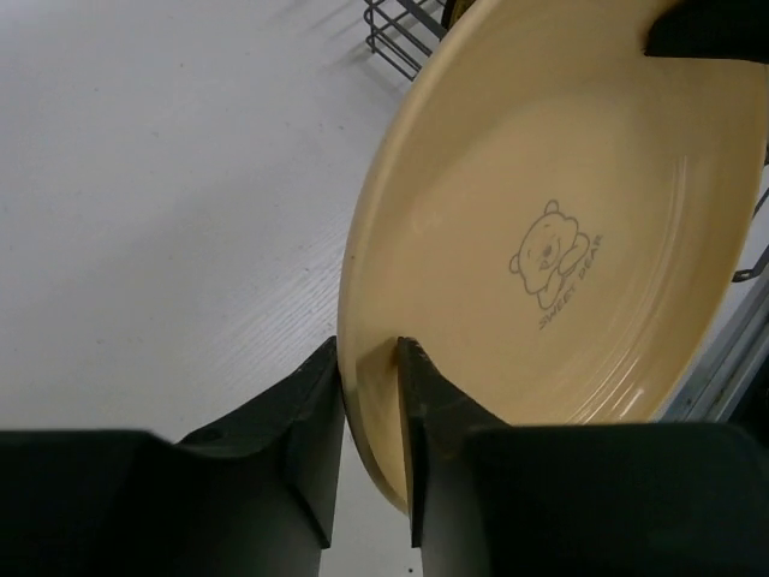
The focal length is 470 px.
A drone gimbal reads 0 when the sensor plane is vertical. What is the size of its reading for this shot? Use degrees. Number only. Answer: 68
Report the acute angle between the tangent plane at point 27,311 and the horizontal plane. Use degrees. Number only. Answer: 0
